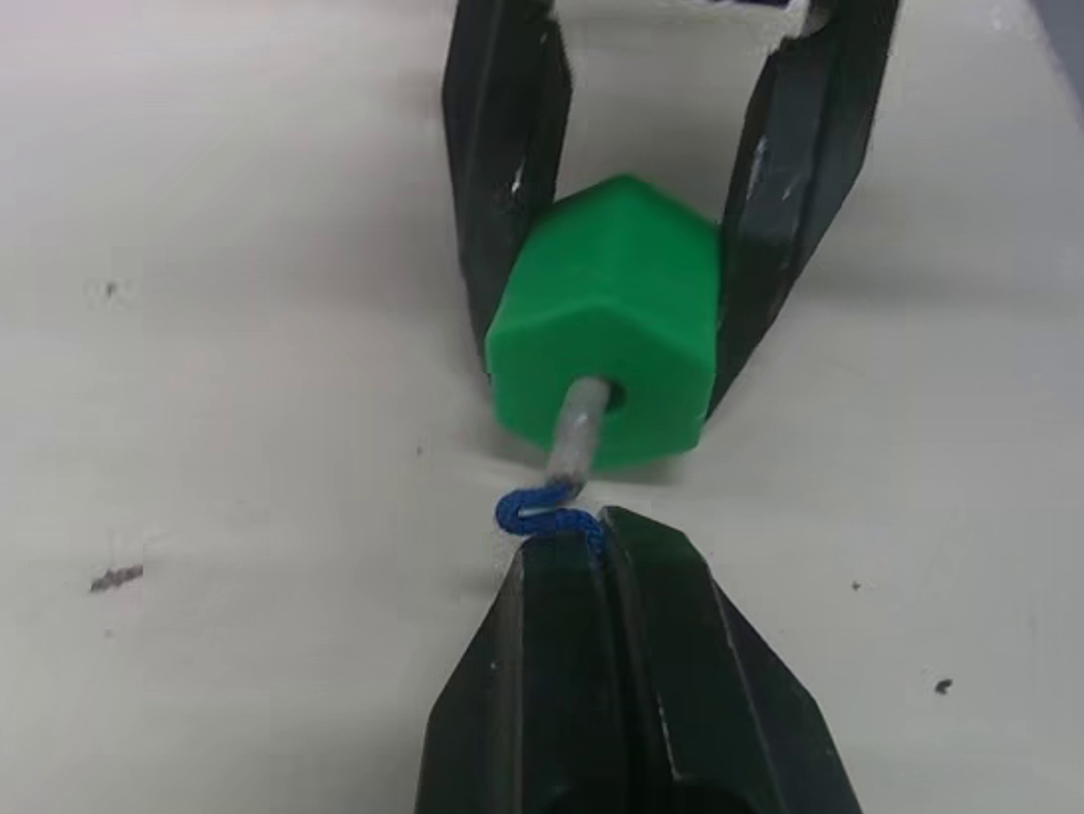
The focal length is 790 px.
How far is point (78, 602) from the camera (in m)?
0.105
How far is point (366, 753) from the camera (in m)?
0.094
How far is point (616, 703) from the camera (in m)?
0.063
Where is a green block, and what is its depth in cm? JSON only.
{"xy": [610, 298], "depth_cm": 9.1}
